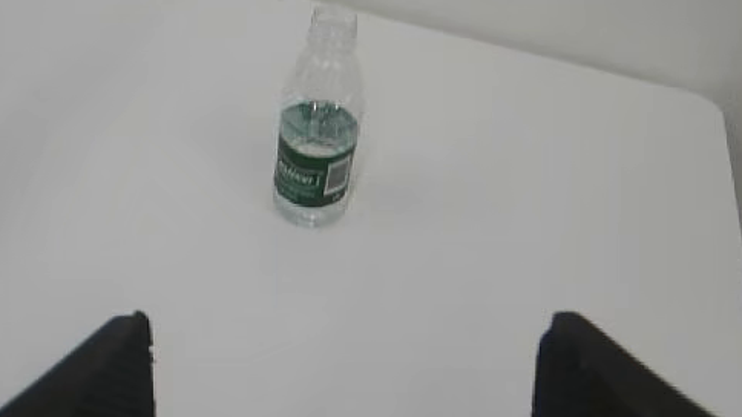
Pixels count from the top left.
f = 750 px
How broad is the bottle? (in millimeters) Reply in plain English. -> About 49 mm.
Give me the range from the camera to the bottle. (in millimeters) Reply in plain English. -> The camera is 451 mm from the bottle.
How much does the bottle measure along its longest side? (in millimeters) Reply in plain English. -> It's 143 mm long.
